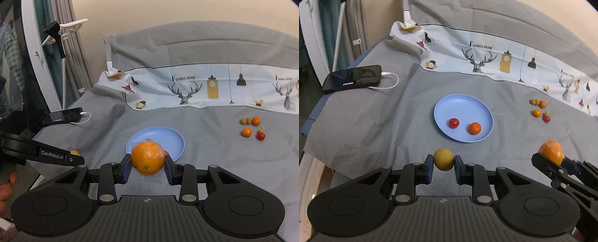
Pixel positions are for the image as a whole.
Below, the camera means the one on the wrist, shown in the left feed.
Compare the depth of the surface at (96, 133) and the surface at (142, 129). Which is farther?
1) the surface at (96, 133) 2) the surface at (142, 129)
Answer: 2
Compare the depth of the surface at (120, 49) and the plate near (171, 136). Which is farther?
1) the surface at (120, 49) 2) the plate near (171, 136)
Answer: 1
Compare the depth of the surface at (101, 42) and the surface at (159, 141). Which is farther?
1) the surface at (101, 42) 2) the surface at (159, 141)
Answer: 1
